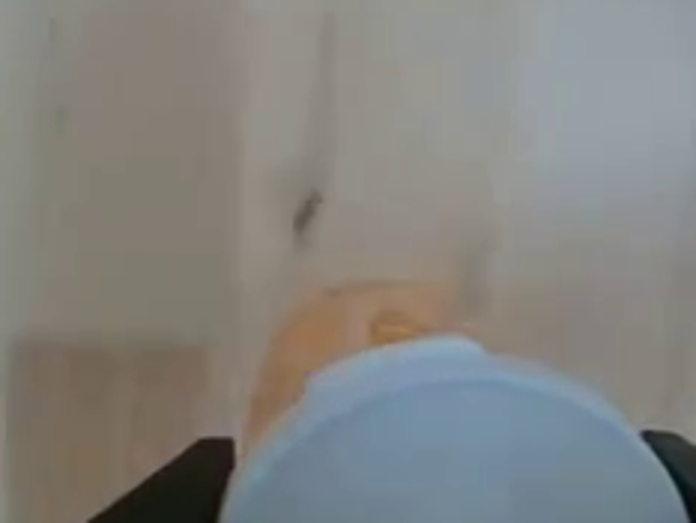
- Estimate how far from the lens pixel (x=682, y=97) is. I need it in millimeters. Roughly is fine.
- About 181 mm.
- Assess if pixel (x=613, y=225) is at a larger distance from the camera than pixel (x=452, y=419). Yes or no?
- Yes.
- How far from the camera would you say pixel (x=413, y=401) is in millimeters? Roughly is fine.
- About 79 mm.
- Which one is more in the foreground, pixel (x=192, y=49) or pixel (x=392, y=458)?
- Pixel (x=392, y=458).
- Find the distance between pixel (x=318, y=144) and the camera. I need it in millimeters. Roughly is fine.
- About 177 mm.
